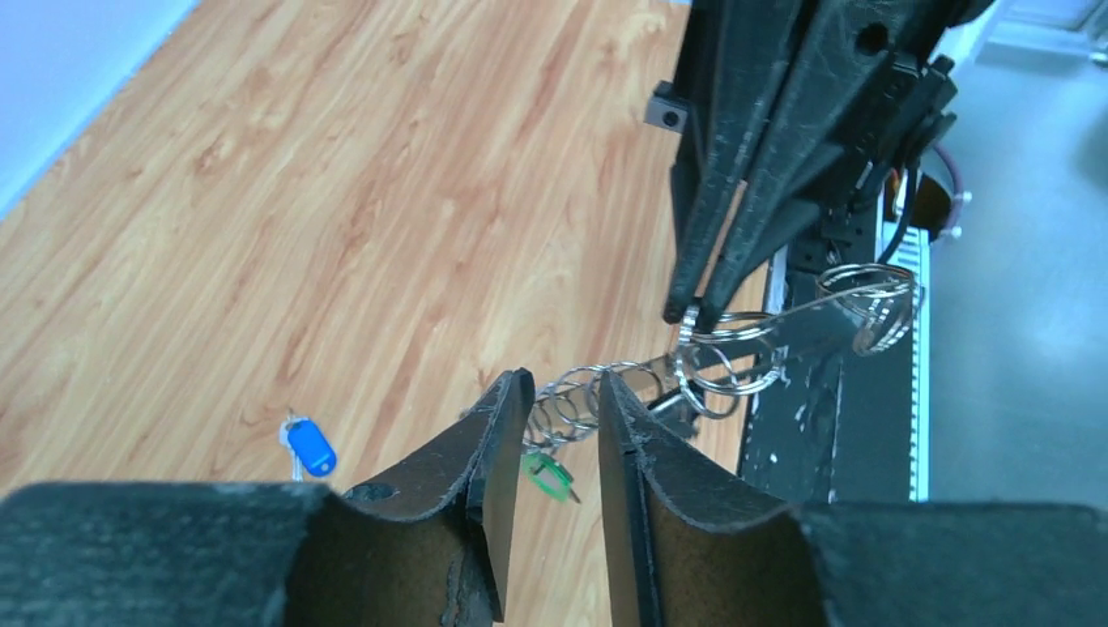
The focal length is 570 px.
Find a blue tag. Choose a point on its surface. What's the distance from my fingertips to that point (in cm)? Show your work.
Where the fingertips would meet: pixel (558, 385), depth ≈ 14.9 cm
Blue tag: pixel (310, 444), depth ≈ 42.2 cm
Forward = object depth - fingertip depth = 42.2 - 14.9 = 27.3 cm
Right of the fingertips ≈ -18.9 cm
Down from the fingertips ≈ 7.7 cm
Straight-line distance = √(forward² + right² + down²) = √(27.3² + (-18.9)² + 7.7²) = 34.1 cm
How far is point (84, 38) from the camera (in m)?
0.59
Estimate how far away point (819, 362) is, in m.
0.45
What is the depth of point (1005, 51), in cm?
60.4
